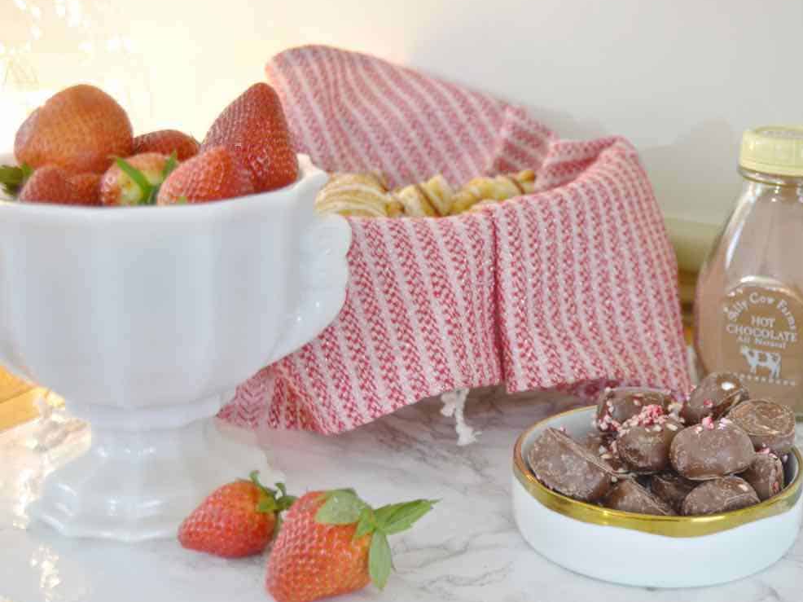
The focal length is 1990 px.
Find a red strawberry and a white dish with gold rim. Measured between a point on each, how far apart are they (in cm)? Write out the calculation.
Red strawberry: at (334, 547), depth ≈ 82.7 cm
White dish with gold rim: at (650, 533), depth ≈ 85.0 cm
Offset in the image plane ≈ 13.2 cm
Depth offset = 85.0 - 82.7 = 2.3 cm
Total distance = sqrt(offset in the image plane^2 + depth offset^2) = sqrt(13.2^2 + 2.3^2) = 13.4 cm
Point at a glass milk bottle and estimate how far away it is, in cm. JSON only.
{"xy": [778, 270], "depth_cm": 103.5}
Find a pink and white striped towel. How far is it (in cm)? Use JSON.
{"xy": [470, 265], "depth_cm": 99.0}
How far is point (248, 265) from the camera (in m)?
0.88
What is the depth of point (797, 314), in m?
1.03
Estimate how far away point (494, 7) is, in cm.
122.6
